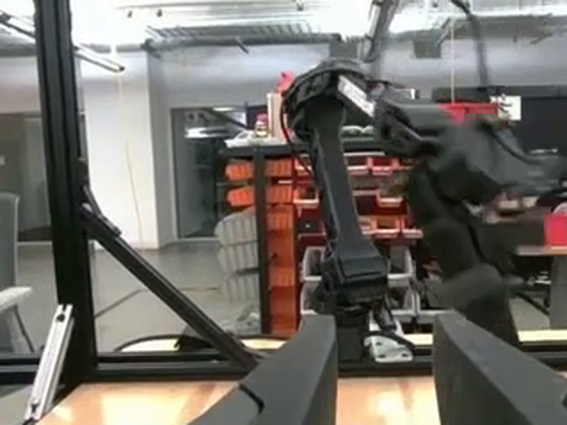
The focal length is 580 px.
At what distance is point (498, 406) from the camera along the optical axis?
70mm

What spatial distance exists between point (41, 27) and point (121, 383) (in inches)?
17.86

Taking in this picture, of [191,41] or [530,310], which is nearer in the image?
[530,310]

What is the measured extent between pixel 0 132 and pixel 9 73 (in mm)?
525

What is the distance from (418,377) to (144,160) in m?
5.023

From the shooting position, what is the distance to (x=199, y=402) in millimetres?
670

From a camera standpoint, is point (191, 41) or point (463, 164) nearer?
point (463, 164)

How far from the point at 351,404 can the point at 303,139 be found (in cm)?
36.5

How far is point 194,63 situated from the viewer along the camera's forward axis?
5.465 m

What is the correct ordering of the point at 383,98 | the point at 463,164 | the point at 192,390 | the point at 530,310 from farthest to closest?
the point at 530,310 → the point at 192,390 → the point at 383,98 → the point at 463,164

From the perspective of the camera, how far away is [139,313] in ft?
11.557

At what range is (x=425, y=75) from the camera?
16.596 ft

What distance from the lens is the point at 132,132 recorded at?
547.6 cm

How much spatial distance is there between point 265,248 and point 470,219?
2229mm

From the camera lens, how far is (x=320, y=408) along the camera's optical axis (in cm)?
7.5

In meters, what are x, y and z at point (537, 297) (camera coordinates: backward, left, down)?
(-3.589, -1.663, 0.555)

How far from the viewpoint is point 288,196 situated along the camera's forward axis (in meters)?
2.733

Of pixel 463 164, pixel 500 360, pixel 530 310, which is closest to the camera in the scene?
pixel 500 360

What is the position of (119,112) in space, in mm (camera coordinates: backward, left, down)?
(-5483, 1503, -921)

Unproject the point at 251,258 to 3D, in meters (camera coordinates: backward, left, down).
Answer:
(-2.856, 0.150, 0.231)

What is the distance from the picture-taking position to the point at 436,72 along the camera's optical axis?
16.556 feet

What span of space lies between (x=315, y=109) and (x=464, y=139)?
0.950 ft

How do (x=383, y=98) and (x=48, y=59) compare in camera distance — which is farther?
(x=48, y=59)
